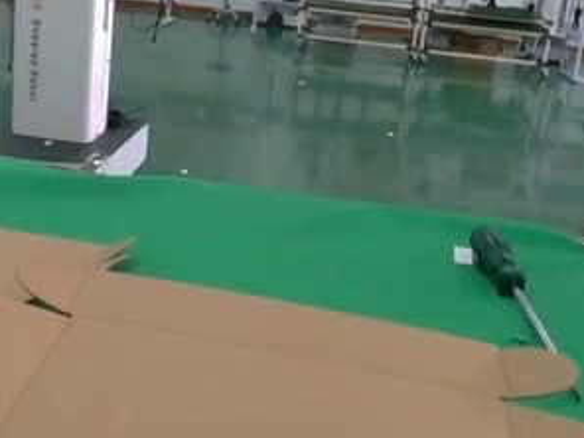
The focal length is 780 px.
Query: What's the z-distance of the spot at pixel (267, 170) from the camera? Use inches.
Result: 137.1 in
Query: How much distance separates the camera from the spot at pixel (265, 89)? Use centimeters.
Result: 479.4 cm
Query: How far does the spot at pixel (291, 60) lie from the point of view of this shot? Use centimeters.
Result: 568.6 cm
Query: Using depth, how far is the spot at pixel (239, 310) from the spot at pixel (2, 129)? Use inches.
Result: 94.6 in
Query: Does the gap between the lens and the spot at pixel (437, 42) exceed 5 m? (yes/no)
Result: yes
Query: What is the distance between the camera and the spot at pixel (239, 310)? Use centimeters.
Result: 44.4 cm
